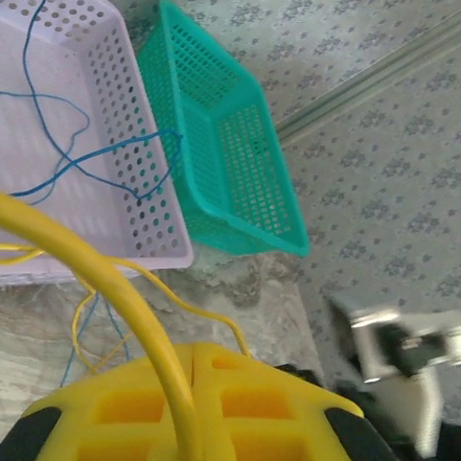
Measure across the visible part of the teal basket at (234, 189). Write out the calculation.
True size ≈ 36.5 cm
Opposite edges: (181, 10), (253, 252)
Apparent size = √((253 − 181)² + (252 − 10)²) = 252 px
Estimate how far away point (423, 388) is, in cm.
20.0
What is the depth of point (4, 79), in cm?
42.3
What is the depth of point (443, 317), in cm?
20.1
